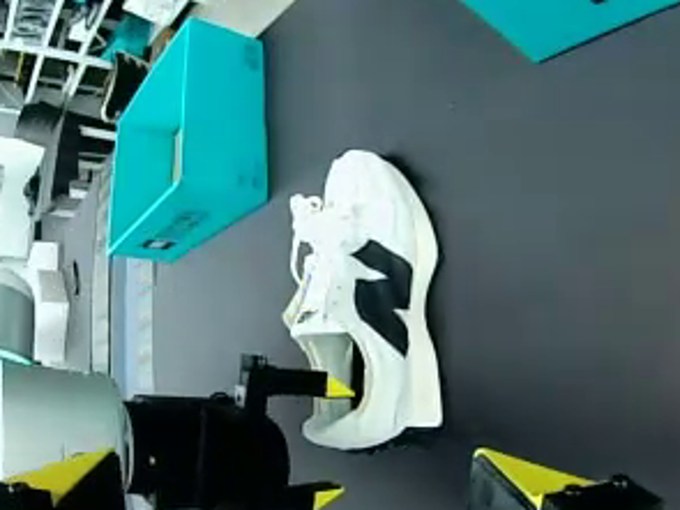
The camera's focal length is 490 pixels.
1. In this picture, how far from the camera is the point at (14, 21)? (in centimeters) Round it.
287
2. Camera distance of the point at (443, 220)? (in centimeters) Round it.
45
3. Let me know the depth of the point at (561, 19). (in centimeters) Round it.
32
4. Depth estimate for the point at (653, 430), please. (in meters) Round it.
0.28
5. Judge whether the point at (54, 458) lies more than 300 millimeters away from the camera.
no
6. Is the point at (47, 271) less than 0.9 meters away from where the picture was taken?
no
